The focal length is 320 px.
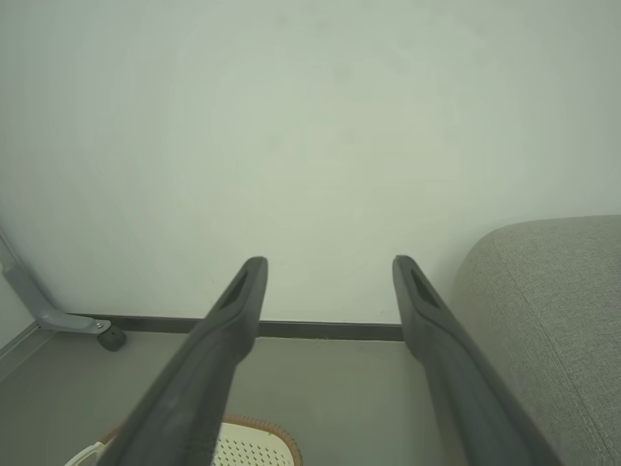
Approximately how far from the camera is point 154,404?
62 mm

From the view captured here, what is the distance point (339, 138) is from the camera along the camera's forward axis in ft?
1.65

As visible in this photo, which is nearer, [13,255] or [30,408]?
[30,408]

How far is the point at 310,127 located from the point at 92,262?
1.990 ft

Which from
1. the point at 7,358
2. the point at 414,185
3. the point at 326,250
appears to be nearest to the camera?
the point at 414,185

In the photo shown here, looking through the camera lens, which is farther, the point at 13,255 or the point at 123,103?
the point at 13,255

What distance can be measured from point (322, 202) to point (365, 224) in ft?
0.28

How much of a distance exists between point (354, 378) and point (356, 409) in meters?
0.07

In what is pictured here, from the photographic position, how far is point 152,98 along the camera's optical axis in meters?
0.55

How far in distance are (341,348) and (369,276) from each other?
0.19 metres

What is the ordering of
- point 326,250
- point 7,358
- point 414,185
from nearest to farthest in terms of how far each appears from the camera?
point 414,185, point 326,250, point 7,358

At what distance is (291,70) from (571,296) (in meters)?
0.45

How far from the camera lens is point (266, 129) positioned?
526 millimetres

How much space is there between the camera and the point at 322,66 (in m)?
0.46

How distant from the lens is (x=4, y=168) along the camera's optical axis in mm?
684

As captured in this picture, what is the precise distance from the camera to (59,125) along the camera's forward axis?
608 mm

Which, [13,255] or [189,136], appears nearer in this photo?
[189,136]

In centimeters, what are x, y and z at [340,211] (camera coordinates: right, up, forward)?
(5.3, 3.9, 56.4)

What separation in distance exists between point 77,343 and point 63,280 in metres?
0.17

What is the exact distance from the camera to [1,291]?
0.77 m

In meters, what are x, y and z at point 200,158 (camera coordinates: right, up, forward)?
(-0.189, 0.127, 0.578)

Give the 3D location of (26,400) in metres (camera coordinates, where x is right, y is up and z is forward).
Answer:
(-0.620, -0.364, 0.694)

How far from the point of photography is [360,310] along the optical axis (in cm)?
66.2
